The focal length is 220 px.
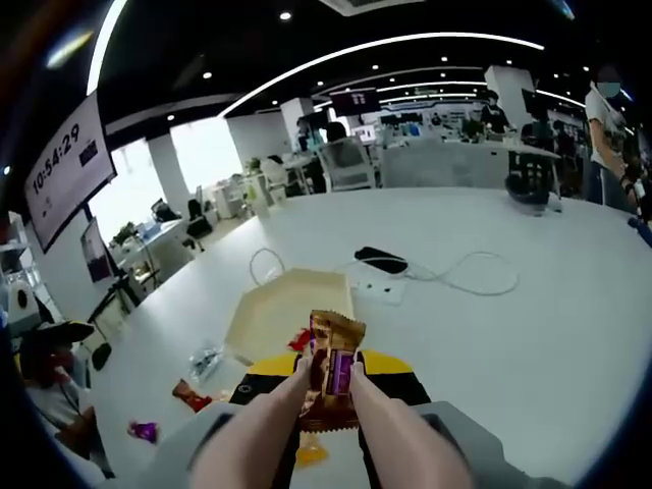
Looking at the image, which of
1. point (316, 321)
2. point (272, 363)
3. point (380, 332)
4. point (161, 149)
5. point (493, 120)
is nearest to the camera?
point (272, 363)

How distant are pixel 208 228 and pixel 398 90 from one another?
20.081 feet

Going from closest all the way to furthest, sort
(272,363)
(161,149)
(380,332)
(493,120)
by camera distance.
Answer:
(272,363) → (380,332) → (493,120) → (161,149)

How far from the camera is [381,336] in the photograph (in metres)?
0.27

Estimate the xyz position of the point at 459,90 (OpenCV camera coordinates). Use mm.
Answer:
(3617, -4549, 3884)

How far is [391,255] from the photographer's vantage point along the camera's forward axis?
40.6 centimetres

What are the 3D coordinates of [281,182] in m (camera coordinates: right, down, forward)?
(-0.801, -1.157, 3.367)

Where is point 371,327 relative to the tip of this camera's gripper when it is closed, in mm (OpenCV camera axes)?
(47, 50, 161)

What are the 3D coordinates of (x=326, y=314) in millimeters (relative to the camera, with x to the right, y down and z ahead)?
(-2, 40, 136)

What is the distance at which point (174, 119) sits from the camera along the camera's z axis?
3.28m

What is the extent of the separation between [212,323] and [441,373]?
40.1cm

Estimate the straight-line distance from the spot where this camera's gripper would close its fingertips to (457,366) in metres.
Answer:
0.17

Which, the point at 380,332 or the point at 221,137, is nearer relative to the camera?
the point at 380,332

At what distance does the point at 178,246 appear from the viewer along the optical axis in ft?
6.55

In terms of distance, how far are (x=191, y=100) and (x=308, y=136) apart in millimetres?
2544

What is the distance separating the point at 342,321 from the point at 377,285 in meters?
0.24

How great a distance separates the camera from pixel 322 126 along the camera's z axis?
11.039ft

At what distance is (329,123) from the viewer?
1652 mm

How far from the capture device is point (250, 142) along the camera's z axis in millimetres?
5112

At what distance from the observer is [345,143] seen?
1.77 metres

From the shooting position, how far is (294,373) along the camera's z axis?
0.279ft

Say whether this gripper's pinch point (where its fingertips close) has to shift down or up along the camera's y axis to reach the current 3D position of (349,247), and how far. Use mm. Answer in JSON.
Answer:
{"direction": "up", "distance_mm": 69}

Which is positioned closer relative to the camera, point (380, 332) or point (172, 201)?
point (380, 332)

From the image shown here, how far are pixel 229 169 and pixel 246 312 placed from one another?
5.62m

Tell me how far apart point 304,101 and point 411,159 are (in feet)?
19.09

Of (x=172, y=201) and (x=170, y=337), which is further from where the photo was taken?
(x=172, y=201)

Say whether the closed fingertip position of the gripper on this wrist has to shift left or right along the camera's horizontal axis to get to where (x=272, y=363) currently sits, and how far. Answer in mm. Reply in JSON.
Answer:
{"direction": "left", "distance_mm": 39}
